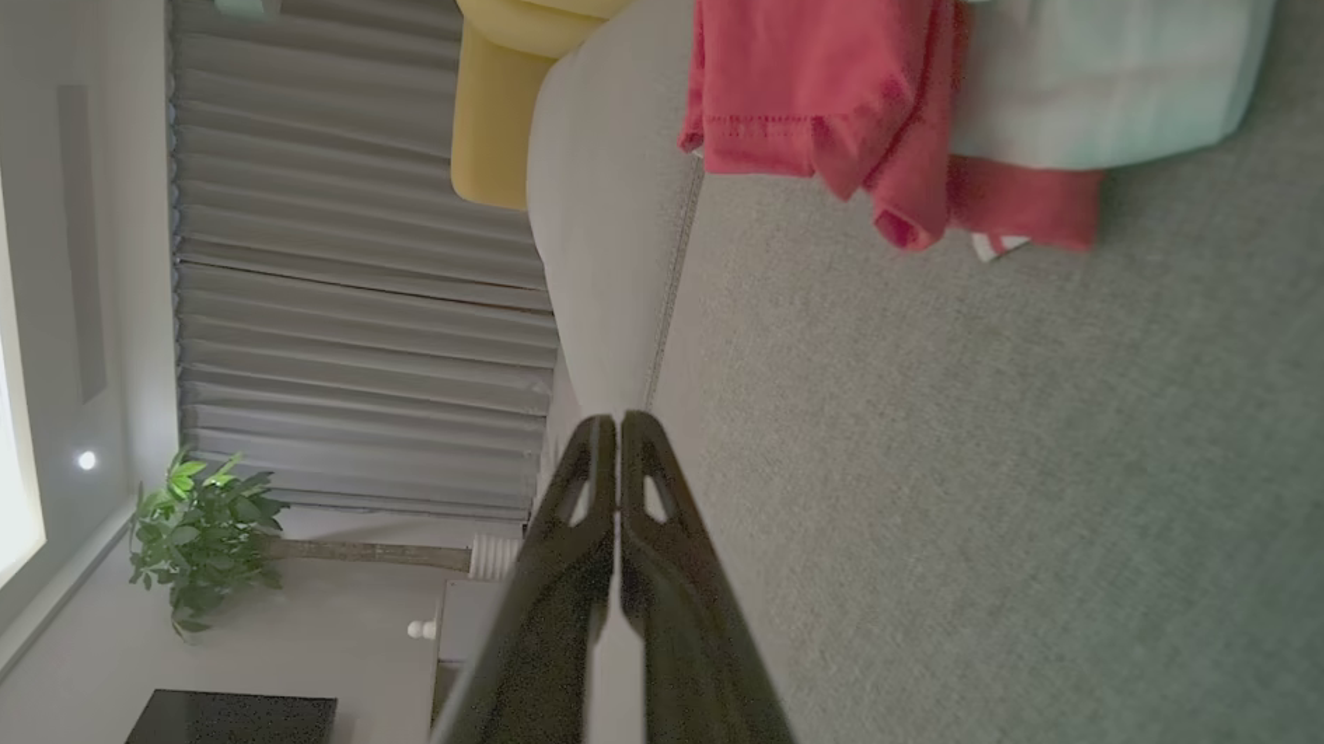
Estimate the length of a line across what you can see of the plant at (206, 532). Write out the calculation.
Real span ~ 74.8 cm
Edges: (201, 630), (210, 472)
Span in pixels = sqrt((210 - 201)**2 + (630 - 472)**2) = 158 px
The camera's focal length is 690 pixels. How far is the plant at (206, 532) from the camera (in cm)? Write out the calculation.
Depth = focal length * real span / span in pixels = 690 * 74.8 / 158 = 326.7 cm
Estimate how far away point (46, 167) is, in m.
2.95
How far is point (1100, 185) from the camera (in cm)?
12.9
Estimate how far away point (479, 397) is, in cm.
407.6
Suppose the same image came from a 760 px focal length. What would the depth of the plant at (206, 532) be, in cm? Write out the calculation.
Depth = focal length * real span / span in pixels = 760 * 74.8 / 158 = 359.8 cm
